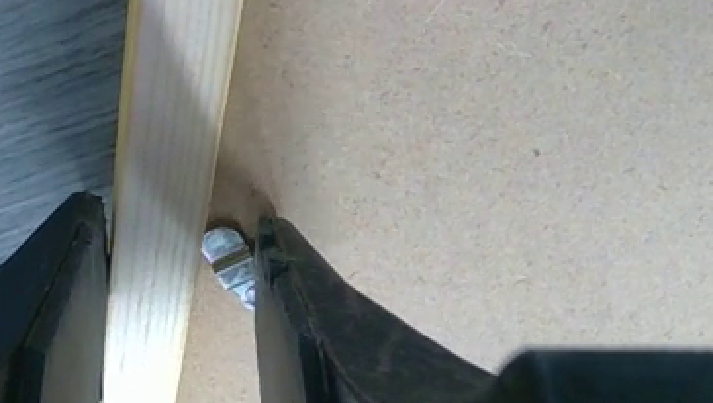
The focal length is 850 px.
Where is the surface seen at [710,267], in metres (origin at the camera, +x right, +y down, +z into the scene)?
(0.070, 0.013, 0.190)

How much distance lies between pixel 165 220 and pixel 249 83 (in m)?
0.028

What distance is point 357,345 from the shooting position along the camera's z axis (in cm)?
8.8

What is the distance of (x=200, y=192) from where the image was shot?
0.478 ft

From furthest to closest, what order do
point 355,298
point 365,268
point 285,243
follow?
point 365,268 → point 285,243 → point 355,298

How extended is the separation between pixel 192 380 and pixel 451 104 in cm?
8.3

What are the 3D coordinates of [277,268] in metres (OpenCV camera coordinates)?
(-0.011, 0.009, 0.113)

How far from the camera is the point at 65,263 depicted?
107 millimetres

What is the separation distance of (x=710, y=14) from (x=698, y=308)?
70 millimetres

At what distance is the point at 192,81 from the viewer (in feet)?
0.439

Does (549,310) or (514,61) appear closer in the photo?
(514,61)

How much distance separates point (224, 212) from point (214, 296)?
21 mm

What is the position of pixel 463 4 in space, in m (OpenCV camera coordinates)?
(0.017, -0.033, 0.143)

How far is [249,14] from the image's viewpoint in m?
0.137

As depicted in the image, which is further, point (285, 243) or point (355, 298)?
point (285, 243)

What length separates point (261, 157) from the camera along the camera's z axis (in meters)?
0.155

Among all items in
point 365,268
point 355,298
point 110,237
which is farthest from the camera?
point 365,268

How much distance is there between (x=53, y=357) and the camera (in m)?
0.081

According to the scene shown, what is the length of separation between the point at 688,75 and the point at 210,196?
8.8cm

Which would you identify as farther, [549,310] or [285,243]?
[549,310]

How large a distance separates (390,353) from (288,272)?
2.7cm

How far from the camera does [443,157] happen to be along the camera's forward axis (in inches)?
6.39

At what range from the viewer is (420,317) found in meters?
0.187
